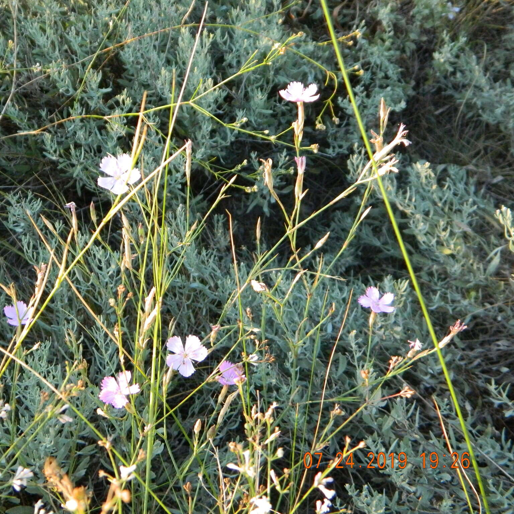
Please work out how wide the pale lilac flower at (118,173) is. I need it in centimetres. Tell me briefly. 2.5 centimeters, roughly.
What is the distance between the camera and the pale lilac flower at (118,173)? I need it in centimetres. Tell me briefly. The depth is 57.2 centimeters.
